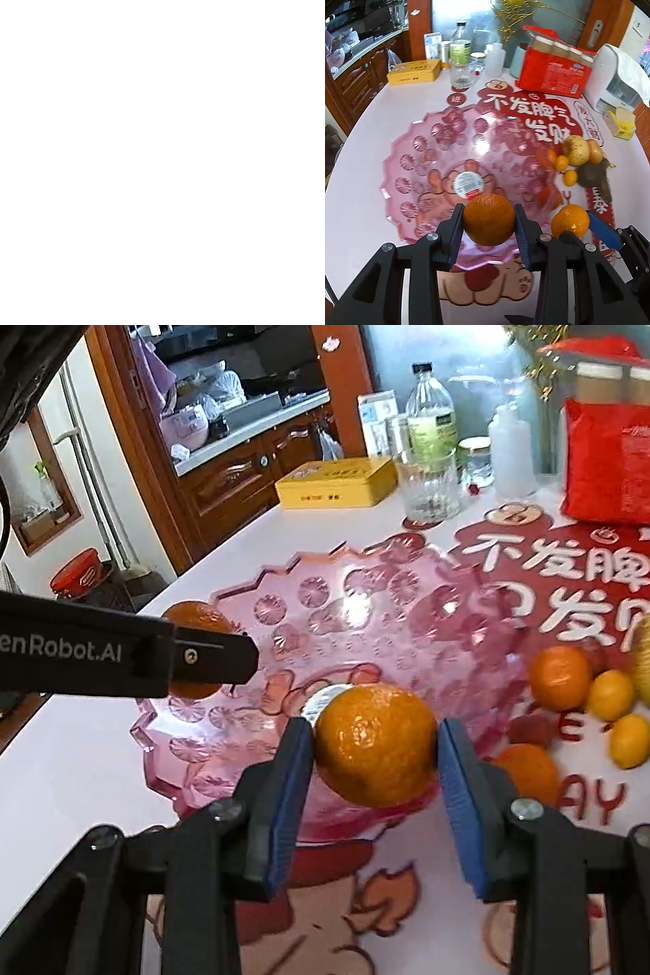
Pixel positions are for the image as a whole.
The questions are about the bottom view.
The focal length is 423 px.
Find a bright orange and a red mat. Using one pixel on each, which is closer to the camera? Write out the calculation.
Bright orange: at (377, 744), depth ≈ 11.5 cm
Red mat: at (594, 565), depth ≈ 40.9 cm
Comparison: 11.5 < 40.9
Closer: bright orange
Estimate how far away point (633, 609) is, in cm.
34.4
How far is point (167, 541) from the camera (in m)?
1.285
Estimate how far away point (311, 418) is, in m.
1.833
